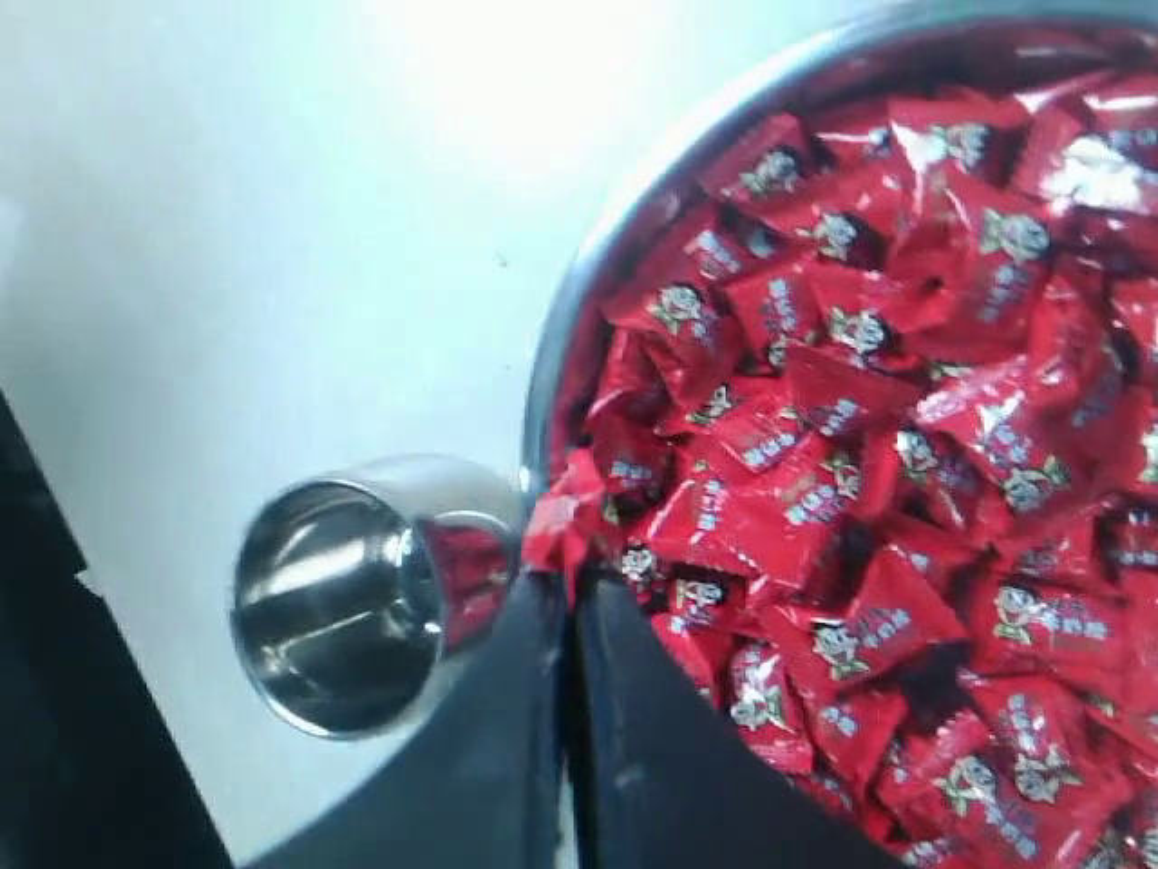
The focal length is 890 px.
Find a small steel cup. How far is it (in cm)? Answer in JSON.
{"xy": [375, 569], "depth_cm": 29.1}
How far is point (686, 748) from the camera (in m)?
0.076
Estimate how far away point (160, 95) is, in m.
0.357
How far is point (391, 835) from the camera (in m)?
0.062
